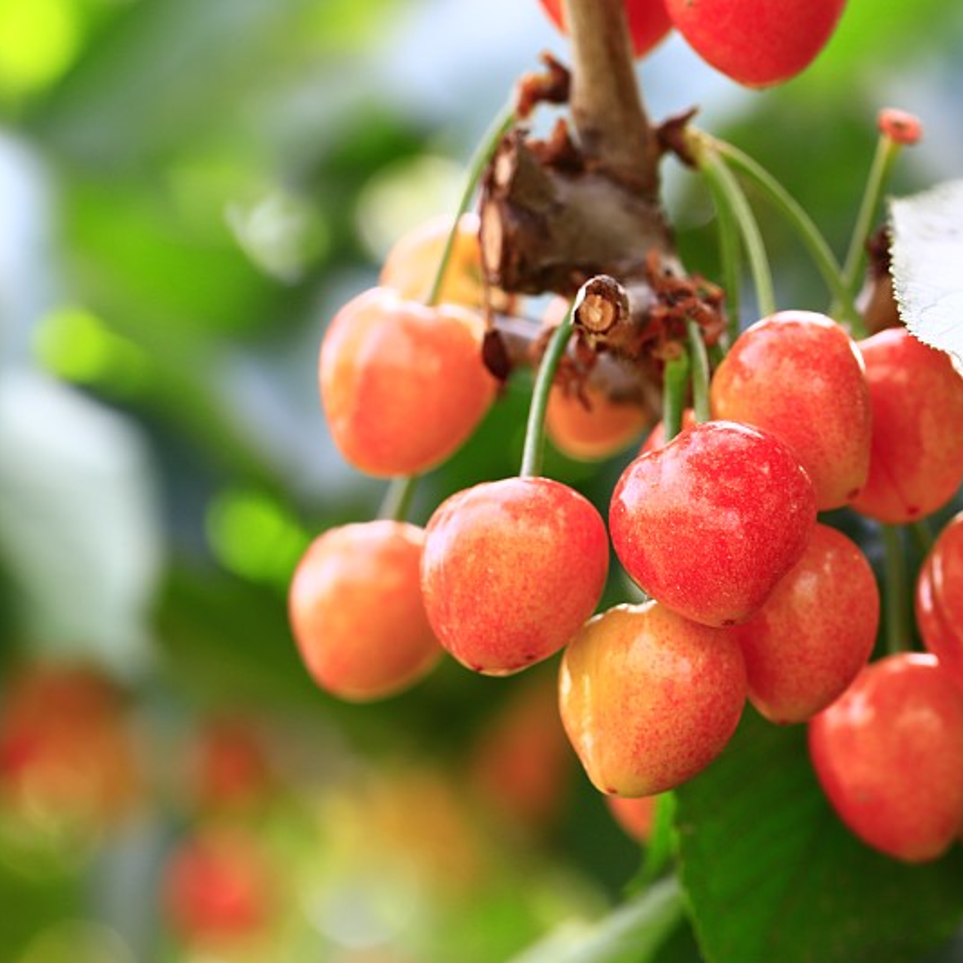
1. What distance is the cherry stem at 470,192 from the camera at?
26.9 cm
